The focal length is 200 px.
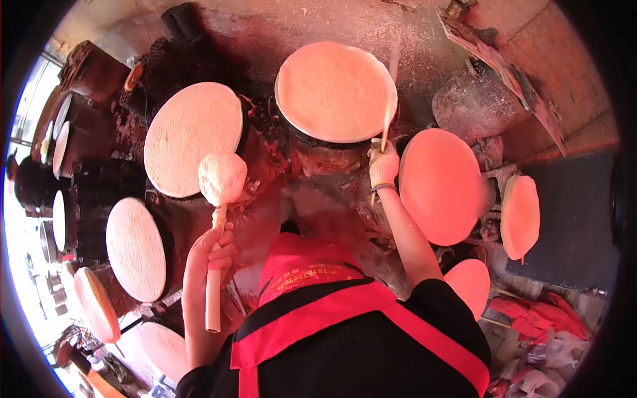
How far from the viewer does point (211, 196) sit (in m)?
0.359

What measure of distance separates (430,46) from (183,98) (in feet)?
3.679

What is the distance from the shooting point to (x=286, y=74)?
53.2 cm

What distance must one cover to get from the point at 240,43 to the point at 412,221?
1383mm

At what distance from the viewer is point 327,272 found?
0.434 m

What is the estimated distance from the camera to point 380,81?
539 mm

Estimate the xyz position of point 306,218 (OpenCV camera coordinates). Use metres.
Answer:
(-0.056, 0.116, 1.335)

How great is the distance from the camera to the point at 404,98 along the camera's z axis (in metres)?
1.195

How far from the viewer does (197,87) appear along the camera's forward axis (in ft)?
1.672

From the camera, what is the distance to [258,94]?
1370 mm

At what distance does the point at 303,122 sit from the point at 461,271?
0.687 metres

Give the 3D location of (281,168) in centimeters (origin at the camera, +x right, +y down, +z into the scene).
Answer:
(-17.6, -16.8, 102.5)

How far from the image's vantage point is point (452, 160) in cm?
52.9

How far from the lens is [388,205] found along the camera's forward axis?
16.92 inches

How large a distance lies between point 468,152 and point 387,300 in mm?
618

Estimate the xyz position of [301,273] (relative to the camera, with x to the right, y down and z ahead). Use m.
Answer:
(-0.031, 0.164, 0.442)
